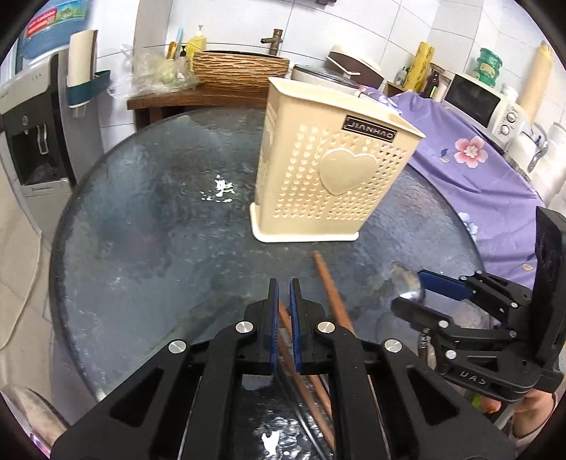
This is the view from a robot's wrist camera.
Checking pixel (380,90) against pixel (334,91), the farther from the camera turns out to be pixel (380,90).
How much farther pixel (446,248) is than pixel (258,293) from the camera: twelve centimetres.
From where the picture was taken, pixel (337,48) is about seventy-five centimetres away.
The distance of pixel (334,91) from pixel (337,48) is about ninety-four centimetres.
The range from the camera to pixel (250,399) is thirteen centimetres.
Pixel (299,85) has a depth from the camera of seventeen centimetres.
